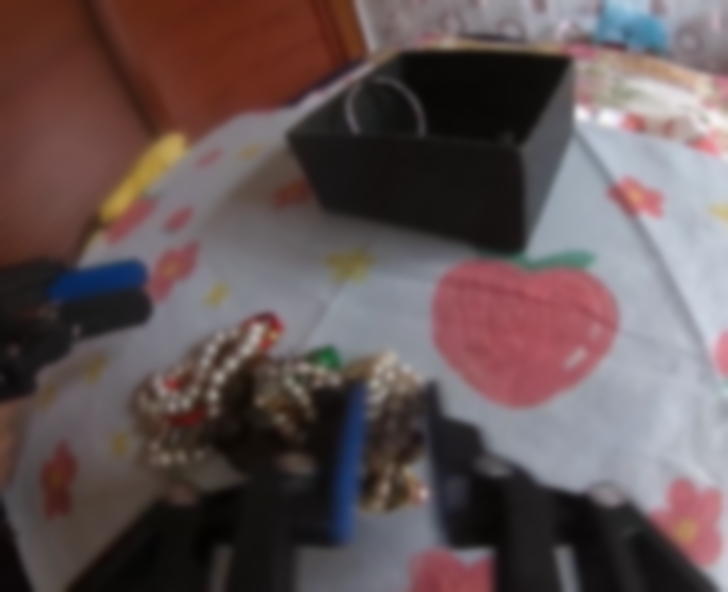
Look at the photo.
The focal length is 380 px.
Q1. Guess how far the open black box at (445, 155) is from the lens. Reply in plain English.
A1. The distance from the camera to the open black box at (445, 155) is 0.141 m.

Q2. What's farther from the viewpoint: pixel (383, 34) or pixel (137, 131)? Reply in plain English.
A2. Of the pair pixel (383, 34) and pixel (137, 131), the one farther out is pixel (383, 34).

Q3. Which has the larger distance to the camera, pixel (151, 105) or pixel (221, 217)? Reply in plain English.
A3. Of pixel (151, 105) and pixel (221, 217), the more distant from the viewpoint is pixel (151, 105).

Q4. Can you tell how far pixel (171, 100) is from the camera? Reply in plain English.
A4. The range from the camera to pixel (171, 100) is 0.751 m.

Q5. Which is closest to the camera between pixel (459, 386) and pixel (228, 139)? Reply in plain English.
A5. Of pixel (459, 386) and pixel (228, 139), the shallower in depth is pixel (459, 386).

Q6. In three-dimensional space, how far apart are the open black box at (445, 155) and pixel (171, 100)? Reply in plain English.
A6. As the crow flies, the open black box at (445, 155) to pixel (171, 100) is 0.900 m.

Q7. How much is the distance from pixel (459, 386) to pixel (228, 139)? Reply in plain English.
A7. The real-world distance between pixel (459, 386) and pixel (228, 139) is approximately 0.370 m.

